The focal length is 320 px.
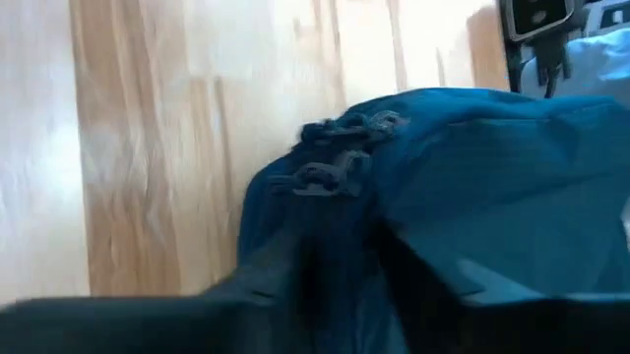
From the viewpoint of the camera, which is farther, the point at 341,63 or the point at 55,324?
the point at 341,63

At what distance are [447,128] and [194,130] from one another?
111mm

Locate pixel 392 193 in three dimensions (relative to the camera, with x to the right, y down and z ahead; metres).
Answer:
(0.024, 0.004, 0.102)

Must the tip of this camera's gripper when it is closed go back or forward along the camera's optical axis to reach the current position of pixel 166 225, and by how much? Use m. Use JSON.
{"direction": "forward", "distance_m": 0.031}

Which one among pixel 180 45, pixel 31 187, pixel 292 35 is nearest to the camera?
pixel 31 187

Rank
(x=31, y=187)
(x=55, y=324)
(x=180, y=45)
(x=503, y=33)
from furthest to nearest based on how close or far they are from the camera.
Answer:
1. (x=503, y=33)
2. (x=180, y=45)
3. (x=31, y=187)
4. (x=55, y=324)

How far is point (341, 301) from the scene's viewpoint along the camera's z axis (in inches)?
3.84

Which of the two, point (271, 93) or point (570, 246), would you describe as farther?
point (271, 93)

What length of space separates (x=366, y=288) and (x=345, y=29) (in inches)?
6.48

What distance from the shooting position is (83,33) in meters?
0.131

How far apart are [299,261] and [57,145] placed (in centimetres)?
11.1

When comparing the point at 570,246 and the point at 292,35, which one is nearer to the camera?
the point at 570,246

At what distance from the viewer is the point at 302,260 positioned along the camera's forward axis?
89 mm

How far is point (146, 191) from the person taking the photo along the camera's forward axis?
138mm

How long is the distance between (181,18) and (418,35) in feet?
0.544

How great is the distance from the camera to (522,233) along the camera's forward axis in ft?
0.406

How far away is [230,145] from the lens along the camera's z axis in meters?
0.158

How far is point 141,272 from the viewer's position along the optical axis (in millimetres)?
134

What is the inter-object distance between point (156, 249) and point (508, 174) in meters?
0.146

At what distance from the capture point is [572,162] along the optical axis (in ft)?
0.428

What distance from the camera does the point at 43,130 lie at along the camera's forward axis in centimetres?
12.2

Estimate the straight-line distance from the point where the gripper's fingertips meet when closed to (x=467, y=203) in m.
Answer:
0.045

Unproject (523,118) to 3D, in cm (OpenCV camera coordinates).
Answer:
(8.2, -2.5, 12.6)

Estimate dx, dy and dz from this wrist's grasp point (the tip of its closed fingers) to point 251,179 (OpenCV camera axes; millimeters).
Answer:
(-43, -19, 52)

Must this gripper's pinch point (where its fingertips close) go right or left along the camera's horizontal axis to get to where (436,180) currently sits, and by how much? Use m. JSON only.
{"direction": "right", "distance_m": 0.031}

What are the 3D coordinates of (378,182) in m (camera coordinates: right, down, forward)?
(0.019, 0.001, 0.100)

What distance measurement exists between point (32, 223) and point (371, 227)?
0.409 ft
